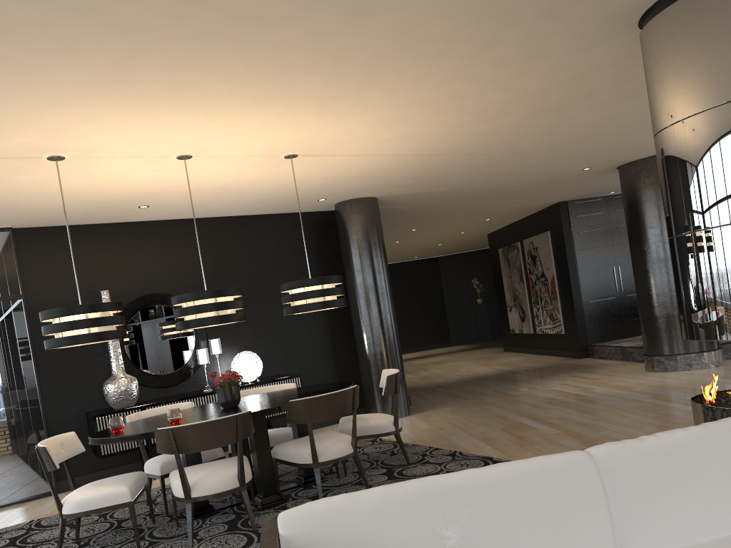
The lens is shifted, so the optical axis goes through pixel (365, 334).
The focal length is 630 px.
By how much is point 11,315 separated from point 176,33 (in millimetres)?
4495

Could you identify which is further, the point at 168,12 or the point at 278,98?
the point at 278,98

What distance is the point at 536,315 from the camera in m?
12.4

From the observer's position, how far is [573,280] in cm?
1086

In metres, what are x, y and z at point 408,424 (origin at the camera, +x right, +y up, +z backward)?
(0.49, -1.04, -7.22)

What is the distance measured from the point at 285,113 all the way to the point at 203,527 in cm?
291

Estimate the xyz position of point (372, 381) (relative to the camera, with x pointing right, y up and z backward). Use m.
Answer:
(0.08, -0.58, -7.74)

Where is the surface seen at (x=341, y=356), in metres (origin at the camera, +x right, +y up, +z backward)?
(-0.31, -0.29, -8.16)

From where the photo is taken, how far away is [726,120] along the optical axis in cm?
313

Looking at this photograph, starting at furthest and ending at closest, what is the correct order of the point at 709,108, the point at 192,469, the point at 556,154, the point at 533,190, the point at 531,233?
1. the point at 531,233
2. the point at 533,190
3. the point at 556,154
4. the point at 192,469
5. the point at 709,108

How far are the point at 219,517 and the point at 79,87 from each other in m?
2.97

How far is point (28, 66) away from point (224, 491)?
2660 mm

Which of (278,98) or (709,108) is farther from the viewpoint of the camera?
(278,98)

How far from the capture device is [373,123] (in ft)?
15.6

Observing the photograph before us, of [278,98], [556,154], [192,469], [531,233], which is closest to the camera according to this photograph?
[278,98]

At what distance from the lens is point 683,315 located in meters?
3.59

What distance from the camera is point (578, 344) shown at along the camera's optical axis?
430 inches

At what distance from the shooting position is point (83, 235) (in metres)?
6.69

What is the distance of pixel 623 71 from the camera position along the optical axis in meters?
4.45

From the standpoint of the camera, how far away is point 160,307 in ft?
23.1

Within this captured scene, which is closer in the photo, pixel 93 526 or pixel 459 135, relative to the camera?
pixel 93 526

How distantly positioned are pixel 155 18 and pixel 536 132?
396cm

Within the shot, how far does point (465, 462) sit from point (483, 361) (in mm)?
8124
